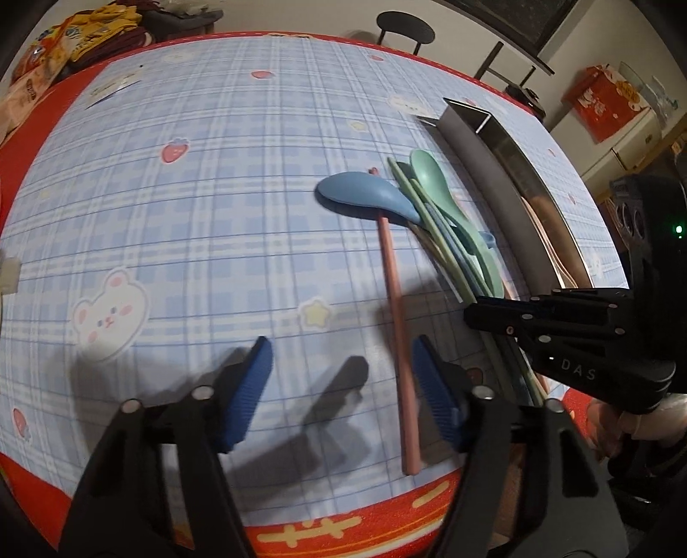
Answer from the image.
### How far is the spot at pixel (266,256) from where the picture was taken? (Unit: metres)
0.16 metres

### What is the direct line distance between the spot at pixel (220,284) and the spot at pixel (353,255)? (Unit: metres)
0.09 metres

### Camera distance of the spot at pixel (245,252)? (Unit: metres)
0.15 metres

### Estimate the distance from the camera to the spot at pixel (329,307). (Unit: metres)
0.16 metres

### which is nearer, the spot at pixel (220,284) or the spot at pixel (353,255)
The spot at pixel (220,284)

